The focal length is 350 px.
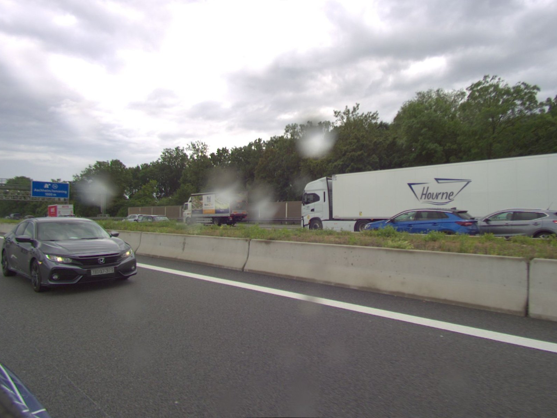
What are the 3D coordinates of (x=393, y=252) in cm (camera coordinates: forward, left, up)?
(631, -211, -77)

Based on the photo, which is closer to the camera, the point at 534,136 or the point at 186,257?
the point at 186,257

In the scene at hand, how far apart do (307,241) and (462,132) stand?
30.6 m

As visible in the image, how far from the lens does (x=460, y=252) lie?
18.7 feet

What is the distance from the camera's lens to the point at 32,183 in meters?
75.1

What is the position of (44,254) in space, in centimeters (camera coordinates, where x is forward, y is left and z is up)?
(877, 581, -111)

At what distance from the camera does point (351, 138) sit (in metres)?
46.2

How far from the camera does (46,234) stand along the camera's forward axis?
958 cm

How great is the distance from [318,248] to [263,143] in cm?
6469

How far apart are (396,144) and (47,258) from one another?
38126 millimetres

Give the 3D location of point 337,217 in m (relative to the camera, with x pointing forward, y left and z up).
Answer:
(23.03, -3.92, -0.53)

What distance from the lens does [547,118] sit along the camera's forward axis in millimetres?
30235

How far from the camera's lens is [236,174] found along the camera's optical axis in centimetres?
7223

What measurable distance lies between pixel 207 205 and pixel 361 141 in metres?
19.1

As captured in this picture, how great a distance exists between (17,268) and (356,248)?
786 cm

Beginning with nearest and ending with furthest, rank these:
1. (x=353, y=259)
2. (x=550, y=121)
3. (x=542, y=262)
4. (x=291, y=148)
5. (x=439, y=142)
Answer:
(x=542, y=262) → (x=353, y=259) → (x=550, y=121) → (x=439, y=142) → (x=291, y=148)

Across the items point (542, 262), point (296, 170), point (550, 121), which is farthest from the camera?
point (296, 170)

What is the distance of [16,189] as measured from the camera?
73.3 meters

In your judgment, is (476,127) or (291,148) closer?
(476,127)

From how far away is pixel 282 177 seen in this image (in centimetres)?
5133

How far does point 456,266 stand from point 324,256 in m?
2.63

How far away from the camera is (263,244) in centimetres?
861

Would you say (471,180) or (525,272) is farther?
(471,180)
